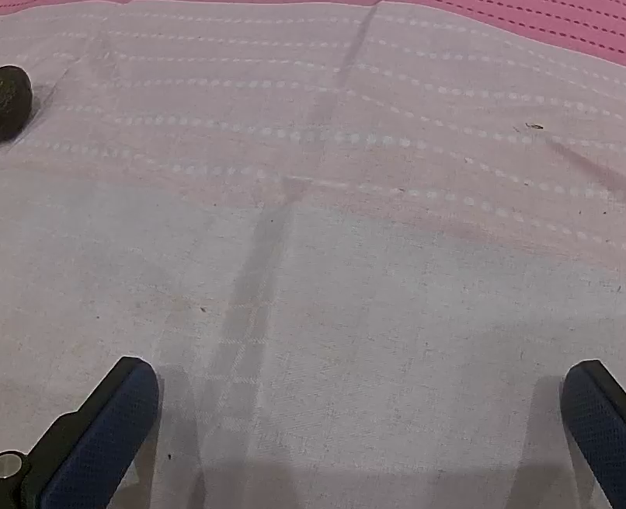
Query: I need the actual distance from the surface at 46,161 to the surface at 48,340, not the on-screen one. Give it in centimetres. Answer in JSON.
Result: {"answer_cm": 7.9}
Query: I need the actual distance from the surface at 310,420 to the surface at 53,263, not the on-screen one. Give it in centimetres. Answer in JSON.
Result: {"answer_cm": 9.6}
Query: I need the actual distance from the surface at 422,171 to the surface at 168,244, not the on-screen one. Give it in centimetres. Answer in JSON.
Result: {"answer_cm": 8.1}
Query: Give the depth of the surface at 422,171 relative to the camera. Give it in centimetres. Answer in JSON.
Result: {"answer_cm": 14.6}
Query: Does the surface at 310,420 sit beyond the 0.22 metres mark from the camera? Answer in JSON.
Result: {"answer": false}
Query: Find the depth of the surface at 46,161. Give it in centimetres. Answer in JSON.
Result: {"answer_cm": 16.6}
